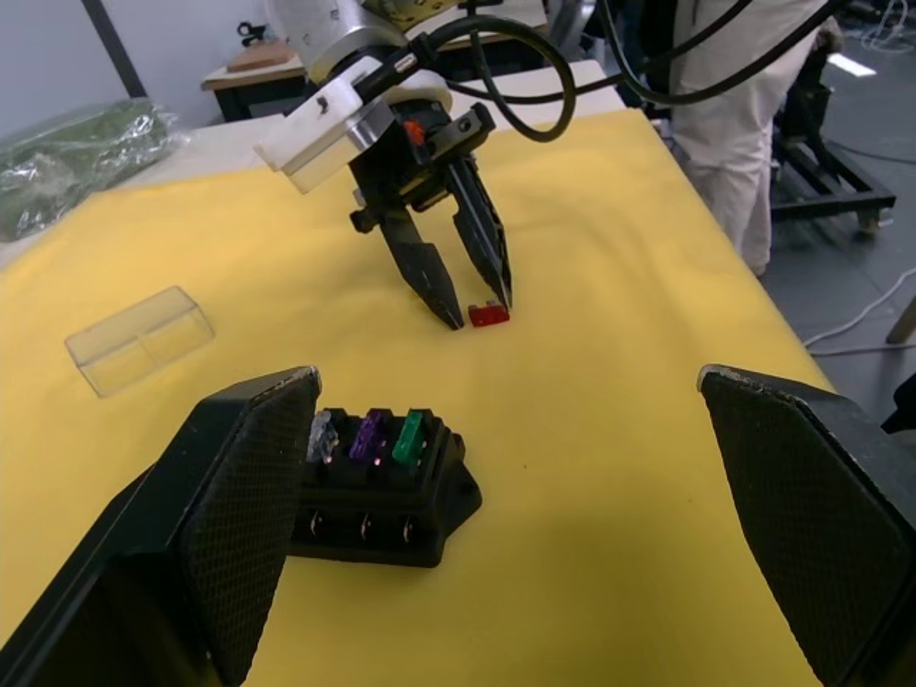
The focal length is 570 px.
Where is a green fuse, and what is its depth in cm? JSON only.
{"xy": [408, 447], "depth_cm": 18.0}
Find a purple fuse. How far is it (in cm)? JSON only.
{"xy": [364, 450], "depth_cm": 18.5}
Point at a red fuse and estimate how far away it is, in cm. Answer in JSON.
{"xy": [491, 314], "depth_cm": 27.3}
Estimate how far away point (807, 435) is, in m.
0.071
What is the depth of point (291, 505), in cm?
8.6
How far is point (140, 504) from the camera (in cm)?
6.1
